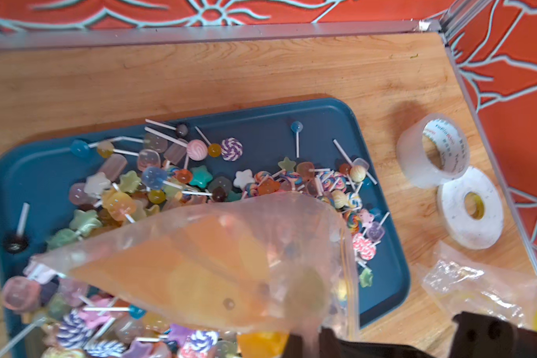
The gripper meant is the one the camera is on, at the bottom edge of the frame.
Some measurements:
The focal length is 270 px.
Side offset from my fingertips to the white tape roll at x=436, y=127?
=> 19.3 cm right
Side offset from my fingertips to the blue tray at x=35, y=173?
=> 25.5 cm left
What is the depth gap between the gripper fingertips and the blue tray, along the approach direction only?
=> ~16.7 cm
